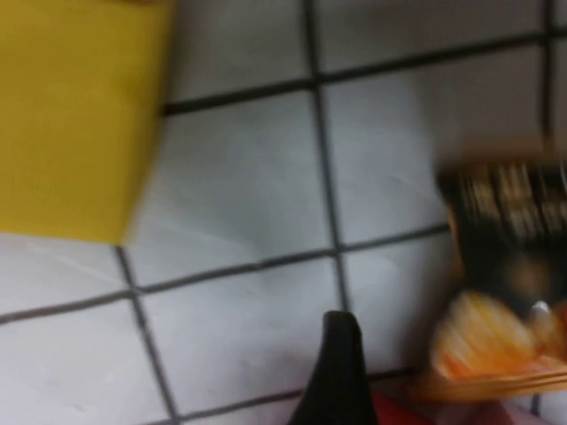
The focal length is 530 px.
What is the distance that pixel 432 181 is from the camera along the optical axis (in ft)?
0.41

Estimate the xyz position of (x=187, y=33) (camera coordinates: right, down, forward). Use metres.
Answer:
(-0.019, -0.038, 0.109)

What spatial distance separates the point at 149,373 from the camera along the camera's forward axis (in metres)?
0.14

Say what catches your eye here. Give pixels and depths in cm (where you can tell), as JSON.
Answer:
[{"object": "yellow block", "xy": [79, 115]}, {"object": "packet", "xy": [505, 282], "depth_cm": 13.4}]

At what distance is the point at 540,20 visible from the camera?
0.11m

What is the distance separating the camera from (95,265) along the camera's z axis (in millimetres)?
126

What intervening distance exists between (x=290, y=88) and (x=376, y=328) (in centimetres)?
6.6

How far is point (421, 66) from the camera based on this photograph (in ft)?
0.38

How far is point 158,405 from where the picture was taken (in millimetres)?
143

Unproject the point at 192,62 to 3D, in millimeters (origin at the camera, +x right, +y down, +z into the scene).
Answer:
(-18, -32, 111)

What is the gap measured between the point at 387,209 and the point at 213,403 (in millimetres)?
70

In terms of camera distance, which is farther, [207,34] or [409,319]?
[409,319]

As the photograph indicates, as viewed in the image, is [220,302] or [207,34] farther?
[220,302]

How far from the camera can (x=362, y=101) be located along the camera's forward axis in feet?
0.38

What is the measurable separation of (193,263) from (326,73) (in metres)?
0.05

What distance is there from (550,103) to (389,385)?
0.271 ft

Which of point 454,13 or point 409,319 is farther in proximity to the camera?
point 409,319

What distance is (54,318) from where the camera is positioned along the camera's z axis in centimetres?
13.0
